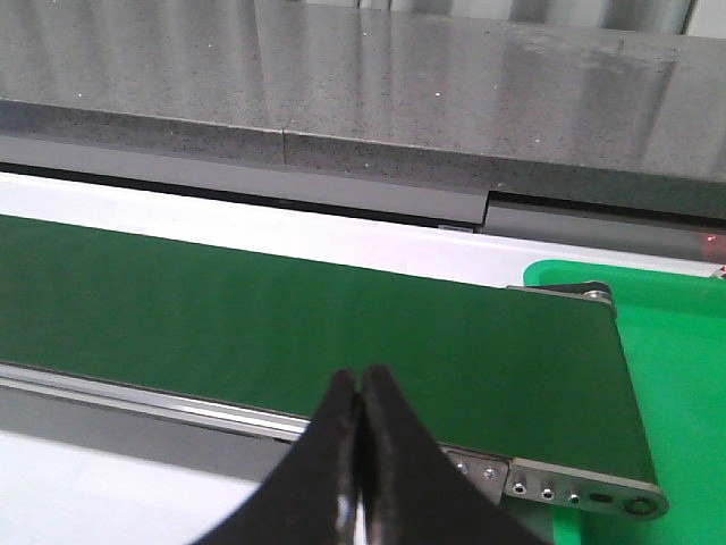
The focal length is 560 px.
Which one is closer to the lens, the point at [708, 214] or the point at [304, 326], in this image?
The point at [304, 326]
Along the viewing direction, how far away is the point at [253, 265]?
0.436 m
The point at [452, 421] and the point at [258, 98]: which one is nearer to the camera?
The point at [452, 421]
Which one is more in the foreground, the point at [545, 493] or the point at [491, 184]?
The point at [545, 493]
